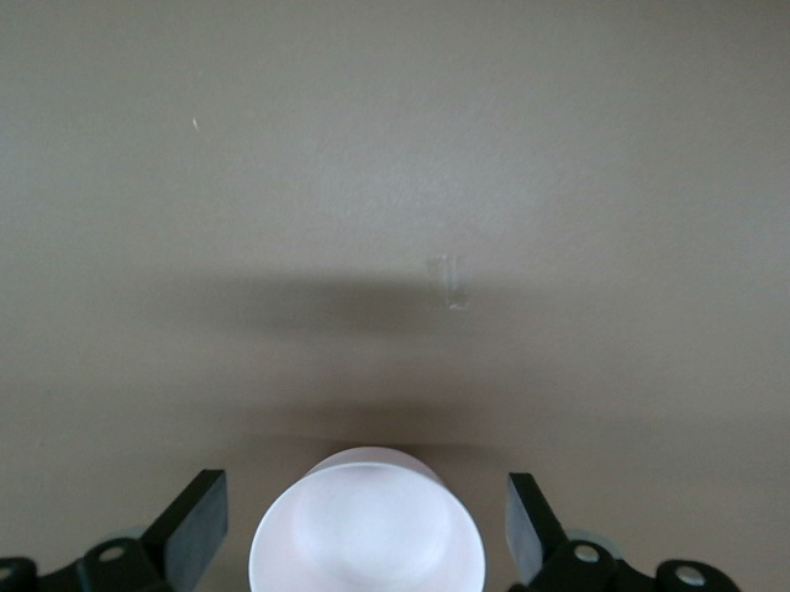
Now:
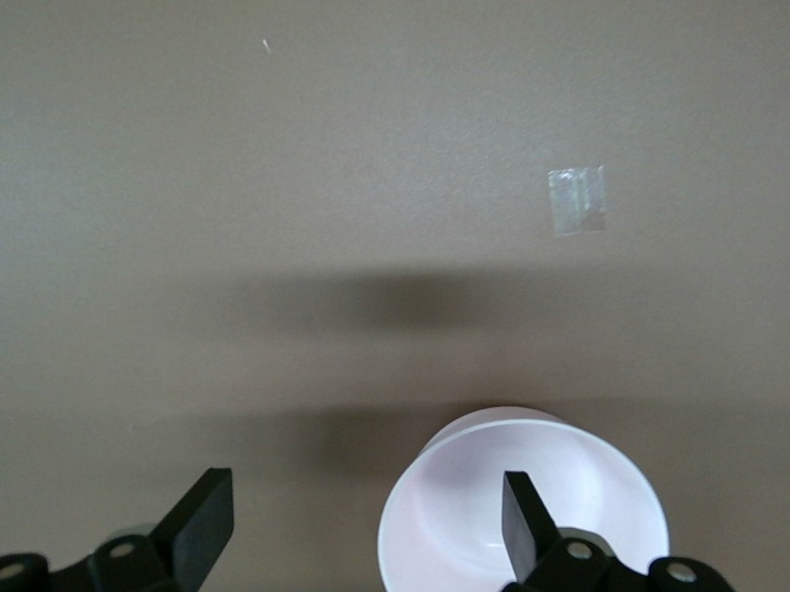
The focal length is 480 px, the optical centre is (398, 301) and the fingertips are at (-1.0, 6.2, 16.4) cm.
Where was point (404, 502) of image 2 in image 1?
[282, 520]
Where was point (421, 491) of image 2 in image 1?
[300, 513]
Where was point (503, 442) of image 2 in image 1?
[374, 480]
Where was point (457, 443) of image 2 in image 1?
[336, 474]
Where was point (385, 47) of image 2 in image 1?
[297, 138]
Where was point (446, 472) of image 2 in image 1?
[323, 498]
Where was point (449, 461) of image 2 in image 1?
[327, 489]
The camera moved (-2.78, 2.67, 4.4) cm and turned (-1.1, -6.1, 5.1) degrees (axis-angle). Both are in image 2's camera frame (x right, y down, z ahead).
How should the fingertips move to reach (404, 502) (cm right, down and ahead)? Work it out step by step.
In image 1: (282, 520)
Lens distortion: small
With the camera's turn undone = (282, 520) rotated by (1.1, 6.1, -5.1) degrees = (354, 512)
Parallax in x = 354 − 404 = -50 px
Pixels from centre = 354 − 398 = -44 px
Depth = (focal length × move right − pixels from centre × move ahead) / parallax = (480 × (-2.78) − (-44) × 4.4) / (-50) = (-1334.4 − (-193.6)) / (-50) = -1140.8 / (-50) = 22.8 cm
Right of the camera = (x − centre x) × depth / focal length = (404 − 398) × 22.8 / 480 = 0.3 cm
Down from the camera = (y − centre y) × depth / focal length = (502 − 301) × 22.8 / 480 = 9.5 cm
Offset = (right, down, depth) − fingertips = (0.3, 9.5, 22.8) − (-1.0, 6.2, 16.4) = (1.3, 3.3, 6.4) cm
If I closed now, would that point be between the fingertips? no
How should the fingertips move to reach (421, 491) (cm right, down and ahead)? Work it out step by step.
In image 1: (300, 513)
Lens distortion: small
With the camera's turn undone = (300, 513) rotated by (1.1, 6.1, -5.1) degrees = (371, 505)
Parallax in x = 371 − 421 = -50 px
Pixels from centre = 371 − 398 = -27 px
Depth = (focal length × move right − pixels from centre × move ahead) / parallax = (480 × (-2.78) − (-27) × 4.4) / (-50) = (-1334.4 − (-118.8)) / (-50) = -1215.6 / (-50) = 24.3 cm
Right of the camera = (x − centre x) × depth / focal length = (421 − 398) × 24.3 / 480 = 1.2 cm
Down from the camera = (y − centre y) × depth / focal length = (491 − 301) × 24.3 / 480 = 9.6 cm
Offset = (right, down, depth) − fingertips = (1.2, 9.6, 24.3) − (-1.0, 6.2, 16.4) = (2.2, 3.4, 7.9) cm
If I closed now, would that point be between the fingertips? no
